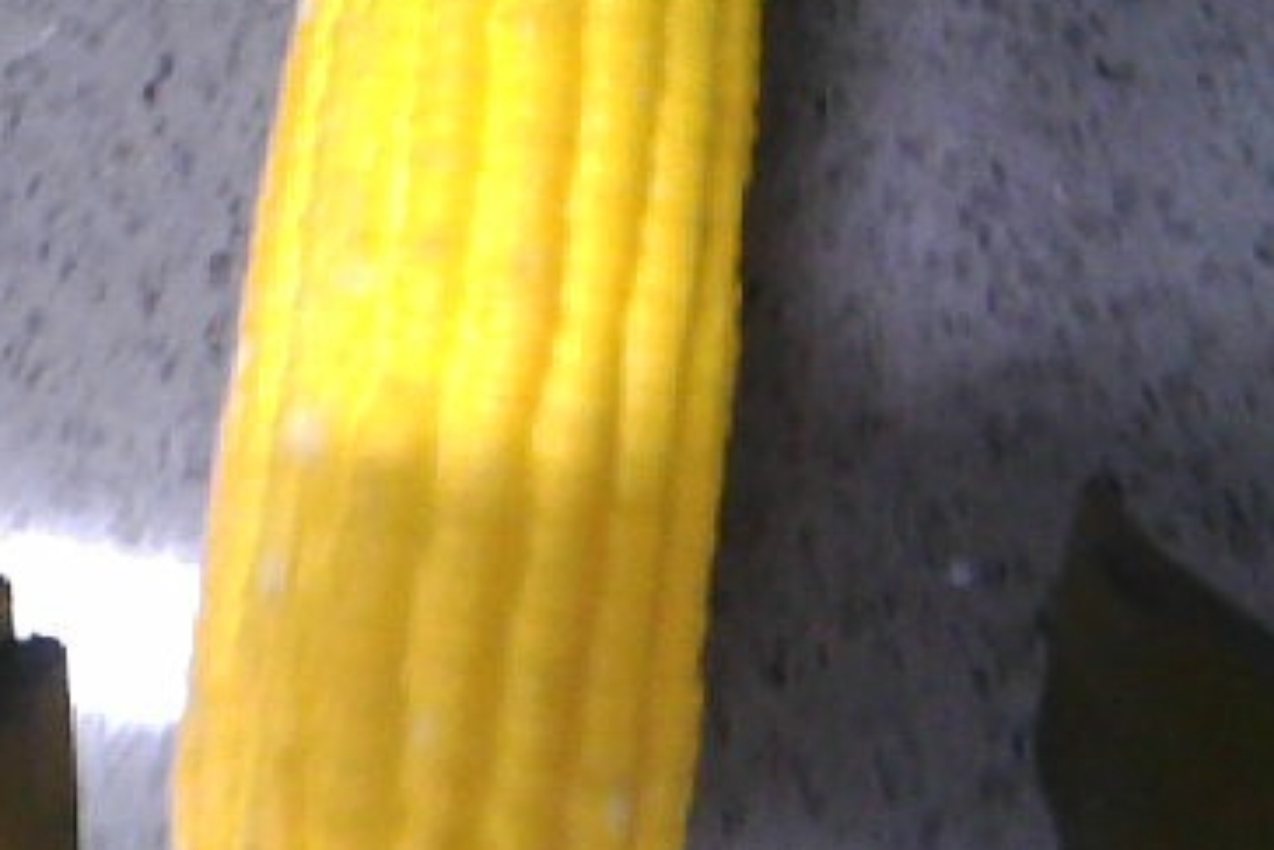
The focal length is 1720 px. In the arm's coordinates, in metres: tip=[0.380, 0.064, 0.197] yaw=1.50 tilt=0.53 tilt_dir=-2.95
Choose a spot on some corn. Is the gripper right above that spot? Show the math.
Corn: pixel (435, 753)
Where the gripper would land: (628, 628)
Gap right in the image: about -0.017 m
Gap up in the image: about -0.010 m
Image right, in the arm's axes = (cos(yaw), sin(yaw)) = (cos(1.50), sin(1.50)) = (0.071, 0.997)
Image up, in the arm's axes = (-sin(yaw), cos(yaw)) = (-0.997, 0.071)
Move = gap right * image right + gap up * image up = -0.017 * (0.071, 0.997) + (-0.010) * (-0.997, 0.071) = (0.009, -0.018) m
Target = tip + move = (0.380, 0.064) + (0.009, -0.018) = (0.389, 0.046) m
Distance to move = sqrt(0.009^2 + (-0.018)^2) = 0.02012 m
Lined up (within 0.02 m)? 0.02012 >= 0.02, so no
